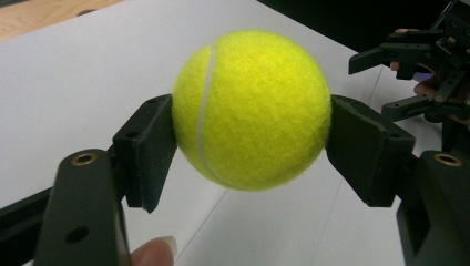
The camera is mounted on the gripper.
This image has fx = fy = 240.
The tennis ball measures 6cm across.
